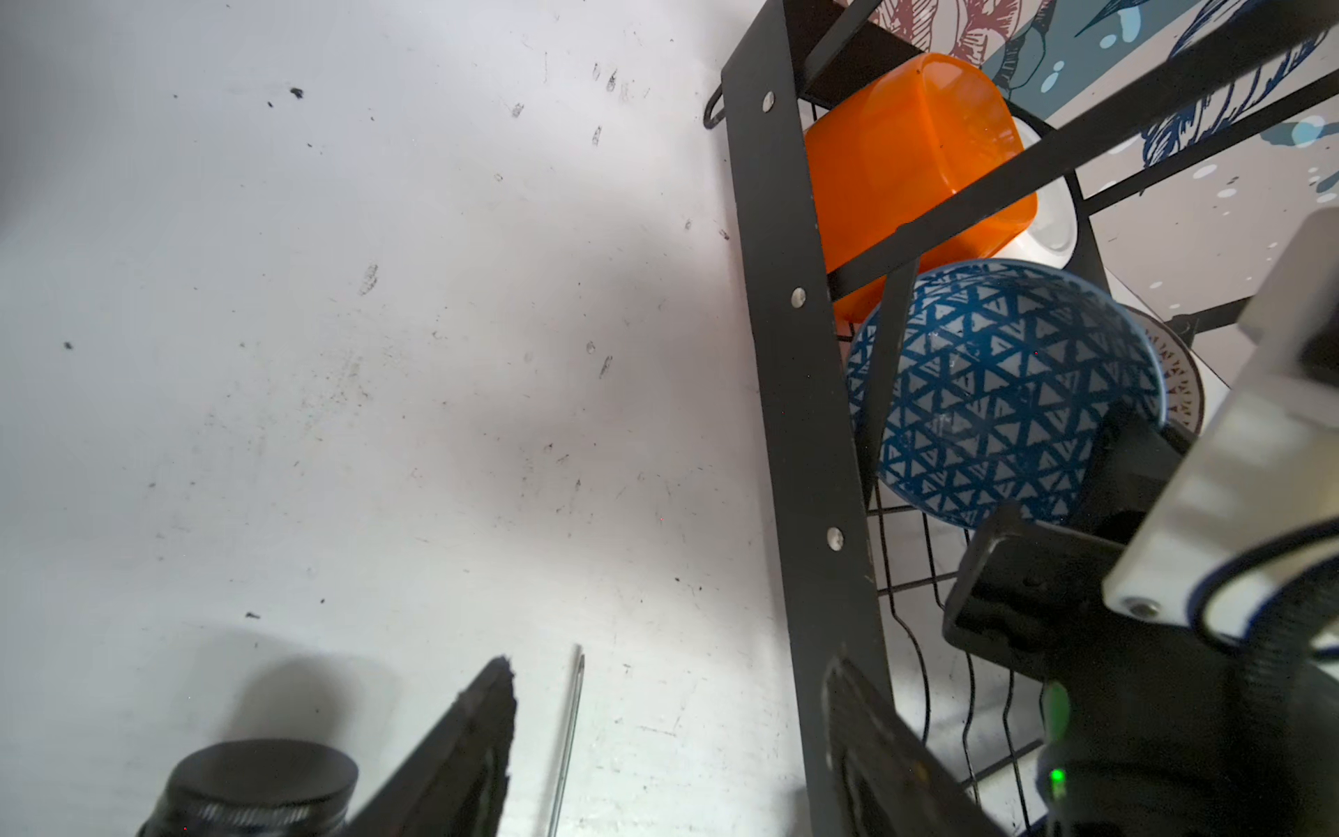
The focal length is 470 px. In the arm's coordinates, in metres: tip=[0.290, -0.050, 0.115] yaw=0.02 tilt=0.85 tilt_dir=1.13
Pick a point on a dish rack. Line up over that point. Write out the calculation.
Dish rack: at (793, 347)
Spot straight below the gripper: (537, 616)
Offset right in the picture ~ 0.092 m
Offset up in the picture ~ 0.103 m
Picture right, in the arm's axes = (cos(yaw), sin(yaw)) = (cos(0.02), sin(0.02)) = (1.000, 0.020)
Picture up, in the arm's axes = (-sin(yaw), cos(yaw)) = (-0.020, 1.000)
Move = offset right * picture right + offset up * picture up = 0.092 * (1.000, 0.020) + 0.103 * (-0.020, 1.000) = (0.090, 0.105) m
New position = tip + move = (0.290, -0.050) + (0.090, 0.105) = (0.380, 0.055) m
Length of the move = sqrt(0.090**2 + 0.105**2) = 0.138 m
Lined up before moving (within 0.02 m)? 0.138 >= 0.02, so no
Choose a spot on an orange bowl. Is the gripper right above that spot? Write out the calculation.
Orange bowl: at (905, 166)
Spot straight below the gripper: (537, 616)
Offset right in the picture ~ 0.125 m
Offset up in the picture ~ 0.175 m
Picture right, in the arm's axes = (cos(yaw), sin(yaw)) = (cos(0.02), sin(0.02)) = (1.000, 0.020)
Picture up, in the arm's axes = (-sin(yaw), cos(yaw)) = (-0.020, 1.000)
Move = offset right * picture right + offset up * picture up = 0.125 * (1.000, 0.020) + 0.175 * (-0.020, 1.000) = (0.121, 0.177) m
New position = tip + move = (0.290, -0.050) + (0.121, 0.177) = (0.411, 0.127) m
Length of the move = sqrt(0.121**2 + 0.177**2) = 0.214 m
Lined up (within 0.02 m)? 0.214 >= 0.02, so no
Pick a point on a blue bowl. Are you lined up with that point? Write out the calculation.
Blue bowl: at (1015, 391)
Spot straight below the gripper: (537, 616)
Offset right in the picture ~ 0.182 m
Offset up in the picture ~ 0.086 m
Picture right, in the arm's axes = (cos(yaw), sin(yaw)) = (cos(0.02), sin(0.02)) = (1.000, 0.020)
Picture up, in the arm's axes = (-sin(yaw), cos(yaw)) = (-0.020, 1.000)
Move = offset right * picture right + offset up * picture up = 0.182 * (1.000, 0.020) + 0.086 * (-0.020, 1.000) = (0.180, 0.090) m
New position = tip + move = (0.290, -0.050) + (0.180, 0.090) = (0.470, 0.040) m
Length of the move = sqrt(0.180**2 + 0.090**2) = 0.201 m
Lined up (within 0.02 m)? 0.201 >= 0.02, so no
